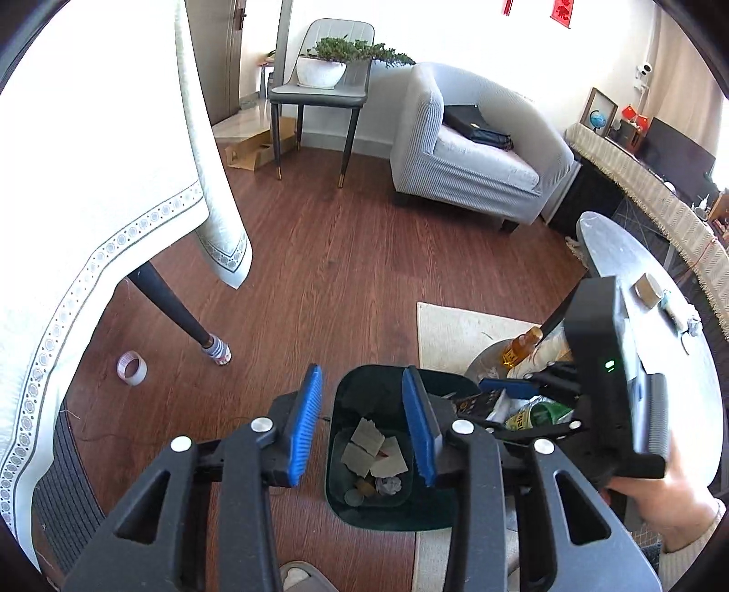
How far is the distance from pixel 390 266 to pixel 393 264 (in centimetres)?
1.6

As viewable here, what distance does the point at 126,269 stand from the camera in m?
0.20

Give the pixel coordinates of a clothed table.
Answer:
(91, 183)

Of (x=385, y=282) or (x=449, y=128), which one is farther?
(x=449, y=128)

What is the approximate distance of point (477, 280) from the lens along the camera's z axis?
0.96 meters

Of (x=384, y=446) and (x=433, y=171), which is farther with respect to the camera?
(x=433, y=171)

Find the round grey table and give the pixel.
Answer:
(661, 318)

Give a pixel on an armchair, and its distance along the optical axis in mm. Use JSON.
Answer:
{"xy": [474, 155], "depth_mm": 886}

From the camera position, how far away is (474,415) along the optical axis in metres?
0.20

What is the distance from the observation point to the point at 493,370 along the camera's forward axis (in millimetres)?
572

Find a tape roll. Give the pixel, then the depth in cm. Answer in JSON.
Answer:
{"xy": [132, 368], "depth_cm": 52.4}

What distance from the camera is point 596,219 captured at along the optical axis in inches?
12.51

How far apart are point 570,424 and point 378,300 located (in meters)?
0.71

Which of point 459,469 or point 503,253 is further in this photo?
point 503,253

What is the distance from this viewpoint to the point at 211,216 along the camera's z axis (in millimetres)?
311

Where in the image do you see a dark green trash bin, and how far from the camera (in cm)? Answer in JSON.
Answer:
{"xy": [386, 510], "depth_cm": 44.9}

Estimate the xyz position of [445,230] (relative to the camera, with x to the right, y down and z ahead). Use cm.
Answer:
(35.3, -30.1, 112.5)

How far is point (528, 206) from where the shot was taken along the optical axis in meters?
1.02

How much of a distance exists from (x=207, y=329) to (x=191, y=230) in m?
0.49

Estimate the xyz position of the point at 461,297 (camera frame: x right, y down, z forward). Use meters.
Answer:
(0.330, -0.014, 0.892)

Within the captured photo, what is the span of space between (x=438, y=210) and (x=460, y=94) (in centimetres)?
65.6

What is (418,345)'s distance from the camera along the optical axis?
751 millimetres

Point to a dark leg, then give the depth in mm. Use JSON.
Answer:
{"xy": [182, 314], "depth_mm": 443}
